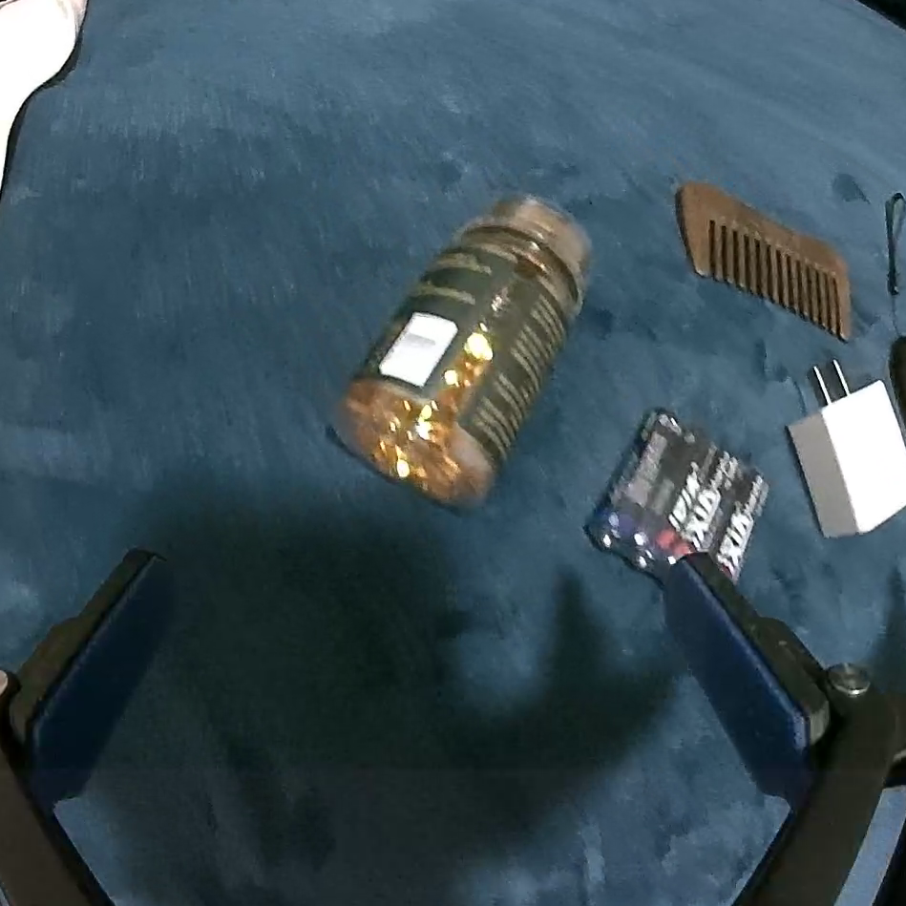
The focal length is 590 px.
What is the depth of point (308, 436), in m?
0.169
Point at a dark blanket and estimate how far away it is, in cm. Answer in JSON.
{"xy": [429, 89], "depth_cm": 23.2}
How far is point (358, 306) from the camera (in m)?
0.186
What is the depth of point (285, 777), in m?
0.131
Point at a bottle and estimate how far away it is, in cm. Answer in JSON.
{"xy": [467, 351], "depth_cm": 14.1}
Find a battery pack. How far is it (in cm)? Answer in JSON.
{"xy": [679, 495], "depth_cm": 16.7}
